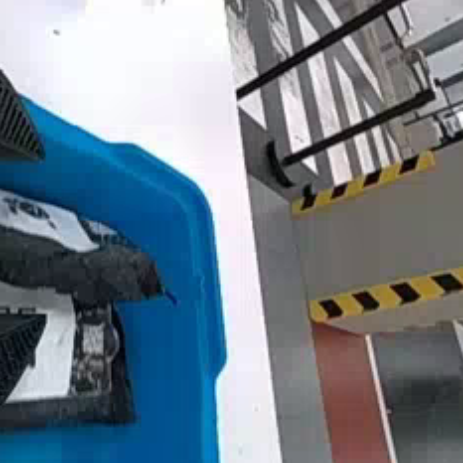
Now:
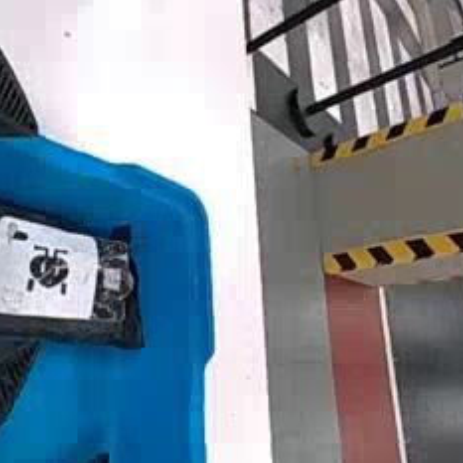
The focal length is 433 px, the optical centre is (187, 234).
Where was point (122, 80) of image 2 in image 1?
[112, 84]
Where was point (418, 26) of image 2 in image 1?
[381, 90]
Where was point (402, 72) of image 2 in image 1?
[370, 125]
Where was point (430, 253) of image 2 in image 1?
[415, 296]
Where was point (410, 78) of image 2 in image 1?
[377, 133]
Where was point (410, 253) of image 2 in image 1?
[395, 297]
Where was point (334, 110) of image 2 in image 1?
[310, 161]
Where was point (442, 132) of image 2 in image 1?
[414, 178]
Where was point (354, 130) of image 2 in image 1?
[330, 180]
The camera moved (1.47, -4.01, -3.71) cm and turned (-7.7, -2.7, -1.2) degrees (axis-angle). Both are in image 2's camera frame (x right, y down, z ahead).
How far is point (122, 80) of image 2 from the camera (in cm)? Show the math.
Match in image 1: (112, 84)
Lens distortion: small
With the camera's turn undone = (112, 84) rotated by (7.7, 2.7, 1.2) degrees = (133, 15)
Disparity in y = 15 - 80 = -65 px
Pixels from centre = 15 - 234 = -219 px
Depth = (focal length * move down - pixels from centre * move ahead) / disparity = (433 * (-4.01) - (-219) * (-3.71)) / (-65) = (-1736.33 - 812.49) / (-65) = -2548.82 / (-65) = 39.2 cm
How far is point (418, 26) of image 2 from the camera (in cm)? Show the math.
Match in image 1: (381, 90)
Lens distortion: small
With the camera's turn undone = (381, 90) rotated by (7.7, 2.7, 1.2) degrees = (422, 22)
Disparity in x = 422 - 418 = 4 px, too small to triangulate
Depth ≈ 651.3 cm
